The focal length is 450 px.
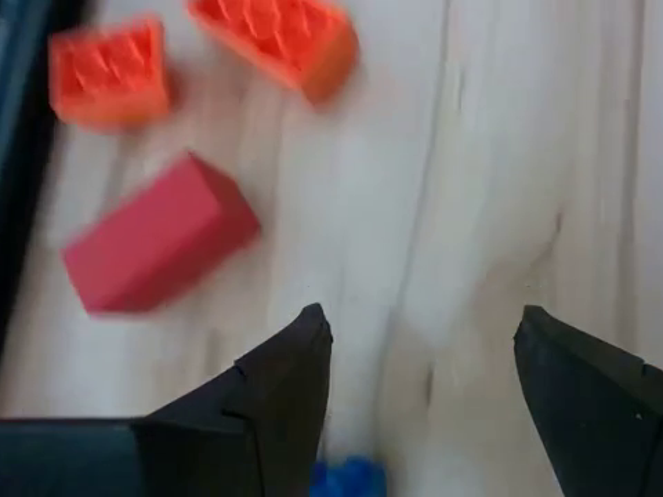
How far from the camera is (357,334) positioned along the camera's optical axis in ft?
0.532

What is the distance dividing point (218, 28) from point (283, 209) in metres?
0.076

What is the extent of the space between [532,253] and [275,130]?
11.2cm

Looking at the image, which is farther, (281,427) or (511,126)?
(511,126)

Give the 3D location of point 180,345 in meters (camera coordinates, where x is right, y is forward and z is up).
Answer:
(-0.059, 0.182, -0.038)

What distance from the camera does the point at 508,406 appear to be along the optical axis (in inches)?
5.59

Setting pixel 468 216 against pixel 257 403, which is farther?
pixel 468 216

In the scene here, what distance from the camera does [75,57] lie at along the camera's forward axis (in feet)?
0.637

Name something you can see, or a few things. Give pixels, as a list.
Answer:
- small blue block (344, 478)

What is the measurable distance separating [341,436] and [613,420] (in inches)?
4.33

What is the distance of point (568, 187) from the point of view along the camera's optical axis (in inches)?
5.85

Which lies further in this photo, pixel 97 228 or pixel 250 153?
pixel 250 153

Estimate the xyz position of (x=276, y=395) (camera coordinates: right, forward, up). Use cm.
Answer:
(-0.8, 6.7, -2.2)

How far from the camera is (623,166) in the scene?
0.473 feet

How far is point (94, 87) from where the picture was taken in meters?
0.189

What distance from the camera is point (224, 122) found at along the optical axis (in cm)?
19.6

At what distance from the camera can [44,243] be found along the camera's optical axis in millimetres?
211

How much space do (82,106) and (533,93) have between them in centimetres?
18.1
